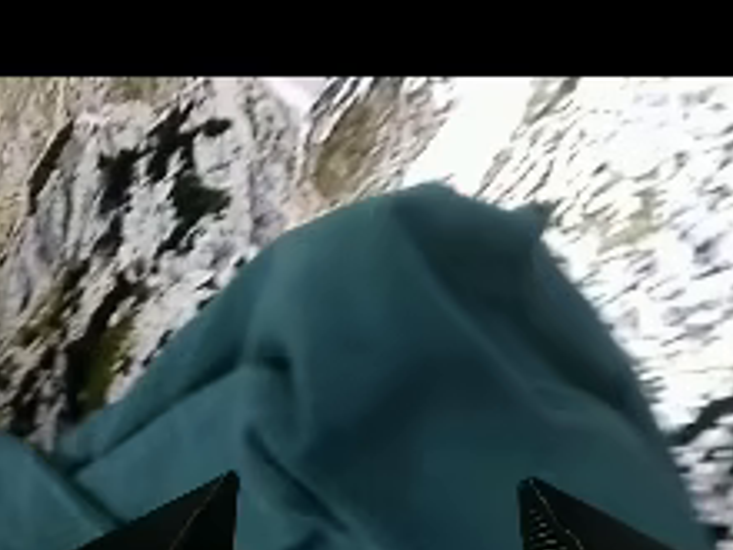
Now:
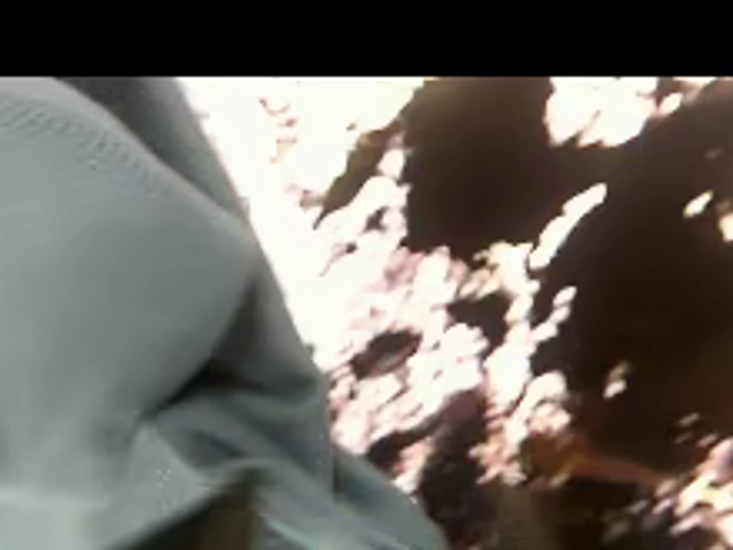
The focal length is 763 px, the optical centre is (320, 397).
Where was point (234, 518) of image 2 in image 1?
on the gripper
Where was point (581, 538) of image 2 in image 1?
on the gripper
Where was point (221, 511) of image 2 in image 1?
on the gripper
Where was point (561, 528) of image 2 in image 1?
on the gripper
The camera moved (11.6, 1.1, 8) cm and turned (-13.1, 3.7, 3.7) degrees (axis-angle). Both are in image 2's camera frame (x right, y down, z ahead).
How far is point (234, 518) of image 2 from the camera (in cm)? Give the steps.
In image 1: it moves with the camera, so can't triangulate
Depth by eye ≈ 15.0 cm
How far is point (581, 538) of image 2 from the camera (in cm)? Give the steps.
In image 1: it moves with the camera, so can't triangulate
Depth by eye ≈ 13.9 cm
